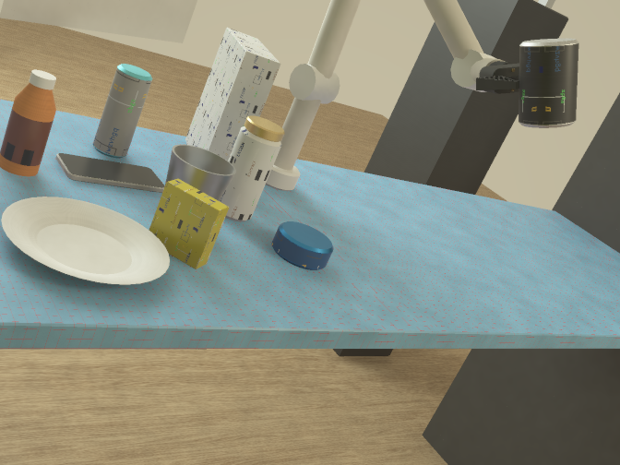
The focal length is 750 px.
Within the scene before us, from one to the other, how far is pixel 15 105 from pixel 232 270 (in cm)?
33.6

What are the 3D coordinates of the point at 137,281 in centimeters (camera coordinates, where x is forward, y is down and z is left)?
(79.0, 5.2, 18.3)

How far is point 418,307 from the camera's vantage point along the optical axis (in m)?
1.087

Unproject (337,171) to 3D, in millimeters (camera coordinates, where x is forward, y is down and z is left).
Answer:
(1571, -129, -57)

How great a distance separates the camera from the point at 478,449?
2.248 m

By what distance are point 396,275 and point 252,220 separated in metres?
0.240

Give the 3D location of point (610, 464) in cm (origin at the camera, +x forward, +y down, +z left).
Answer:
(193.2, 59.6, -77.1)

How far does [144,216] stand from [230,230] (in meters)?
0.131

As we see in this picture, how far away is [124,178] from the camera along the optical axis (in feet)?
3.445

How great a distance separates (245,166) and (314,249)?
0.155 m

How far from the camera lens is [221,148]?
3.939ft

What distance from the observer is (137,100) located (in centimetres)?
109.5

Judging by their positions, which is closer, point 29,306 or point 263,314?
point 29,306

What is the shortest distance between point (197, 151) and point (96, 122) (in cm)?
29.4

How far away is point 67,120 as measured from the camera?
1191 millimetres

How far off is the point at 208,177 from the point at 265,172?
129 mm

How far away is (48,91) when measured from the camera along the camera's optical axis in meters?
0.920

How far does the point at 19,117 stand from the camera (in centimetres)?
91.4

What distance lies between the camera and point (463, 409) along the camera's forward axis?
230.4 centimetres
